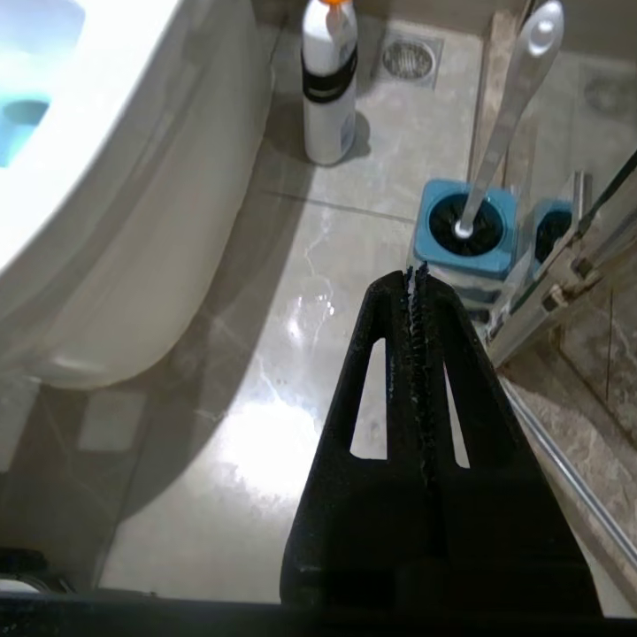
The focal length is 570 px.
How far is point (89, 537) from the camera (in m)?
0.64
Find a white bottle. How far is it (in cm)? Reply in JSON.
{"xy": [328, 84], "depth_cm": 66.9}
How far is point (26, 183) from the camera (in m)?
0.33
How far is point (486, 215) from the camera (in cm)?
60.0
